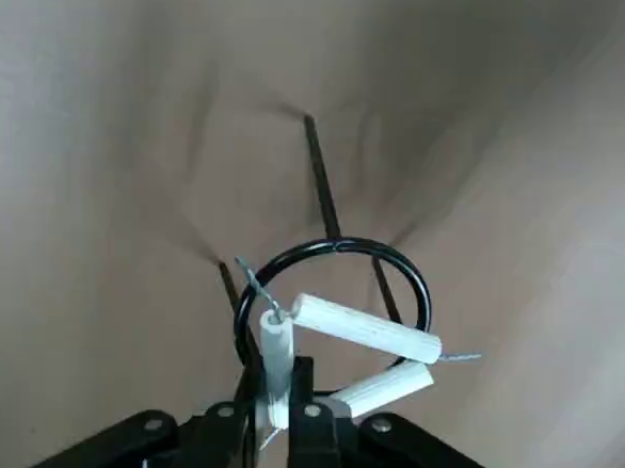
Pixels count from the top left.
### Compute the norm of the vector from the clay triangle @ column 357, row 335 to the spot at column 243, row 205.
approx. 15.3 cm

### Compute the norm of the vector from the tripod @ column 335, row 245 to the spot at column 79, row 373.
approx. 26.4 cm

### Compute the norm of the vector from the spot at column 84, row 83 to the spot at column 414, row 45.
approx. 19.0 cm

### Compute the norm of the vector from the spot at column 254, row 405 to the spot at column 126, row 4.
approx. 21.3 cm

### Can you tell if the clay triangle @ column 357, row 335 is more than 6.4 cm away from the camera? Answer yes or no.
yes

### Which is the closer of the two, the tripod @ column 335, row 245 or the spot at column 414, row 45?
the tripod @ column 335, row 245

### Give the depth of the spot at column 243, row 205 relative to the camera.
approx. 27.2 cm

### depth of the spot at column 79, row 373 relative to the spot at column 126, row 4, how much more
approx. 9.2 cm

